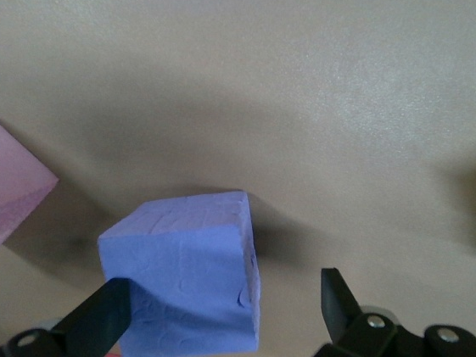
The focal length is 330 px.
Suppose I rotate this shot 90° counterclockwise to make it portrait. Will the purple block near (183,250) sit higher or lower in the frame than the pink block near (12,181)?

higher

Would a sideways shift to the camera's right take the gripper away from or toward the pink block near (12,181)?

away from

